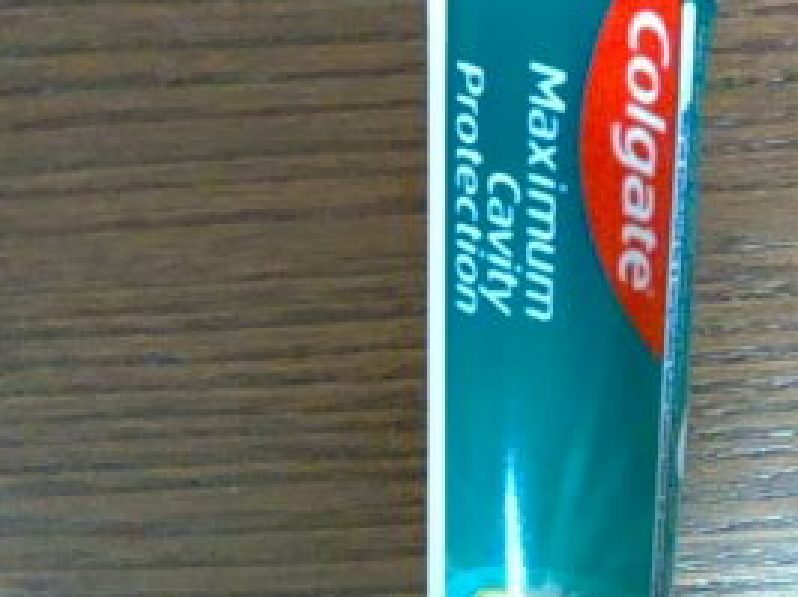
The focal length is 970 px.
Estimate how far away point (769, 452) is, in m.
0.094
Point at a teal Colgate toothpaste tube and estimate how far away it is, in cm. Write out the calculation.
Pixel: (569, 19)
Opposite edges: (431, 388), (685, 388)
Size in the image = 685 − 431 = 254 px
Actual size ≈ 1.9 cm
Distance = focal length × actual size ÷ size in the image = 970 × 1.9 ÷ 254 = 7.3 cm
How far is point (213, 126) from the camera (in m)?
0.090
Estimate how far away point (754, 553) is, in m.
0.096
